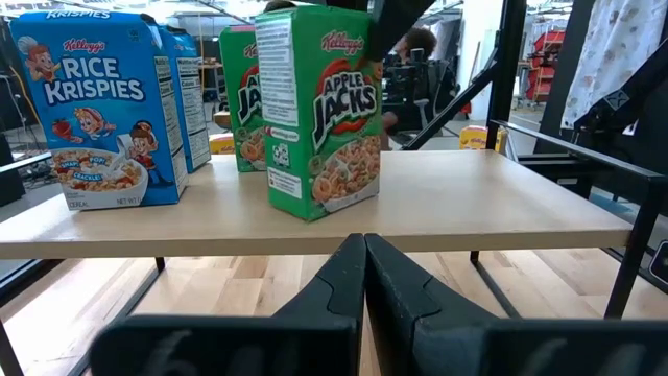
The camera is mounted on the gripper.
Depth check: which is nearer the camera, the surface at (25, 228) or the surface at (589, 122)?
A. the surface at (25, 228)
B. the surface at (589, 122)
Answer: A.
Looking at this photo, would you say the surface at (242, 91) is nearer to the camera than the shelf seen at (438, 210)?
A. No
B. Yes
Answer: A.
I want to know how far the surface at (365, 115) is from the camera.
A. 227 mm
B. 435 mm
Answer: A.
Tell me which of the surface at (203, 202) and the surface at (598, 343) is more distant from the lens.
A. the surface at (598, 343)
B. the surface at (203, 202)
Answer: B.
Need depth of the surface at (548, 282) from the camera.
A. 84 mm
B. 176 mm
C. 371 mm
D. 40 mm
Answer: C.
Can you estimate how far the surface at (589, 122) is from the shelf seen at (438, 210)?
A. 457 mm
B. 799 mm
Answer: B.
